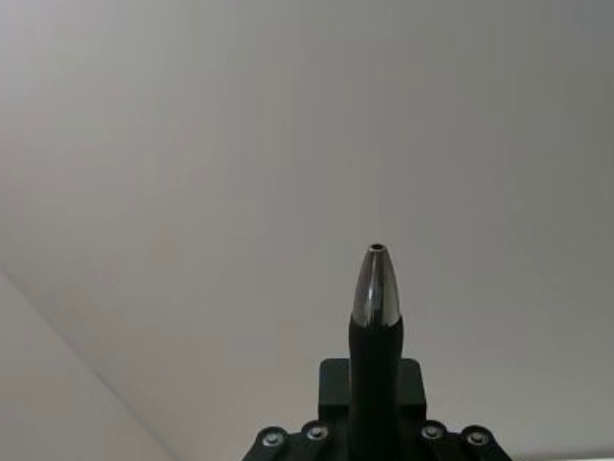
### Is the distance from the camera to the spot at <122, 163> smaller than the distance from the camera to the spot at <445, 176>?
no

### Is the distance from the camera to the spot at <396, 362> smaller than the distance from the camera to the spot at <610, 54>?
yes

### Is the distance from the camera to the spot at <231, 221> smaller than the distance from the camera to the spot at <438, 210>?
no

